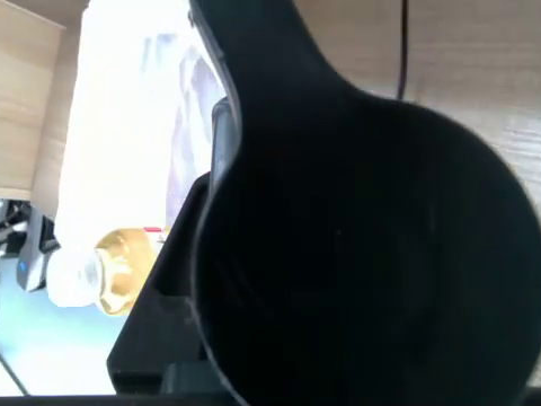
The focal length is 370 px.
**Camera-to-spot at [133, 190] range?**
Approximately 39.5cm

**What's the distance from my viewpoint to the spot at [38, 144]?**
Approximately 63.8cm

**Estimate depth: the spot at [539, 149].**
Approximately 25.1cm

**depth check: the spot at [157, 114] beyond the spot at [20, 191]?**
No

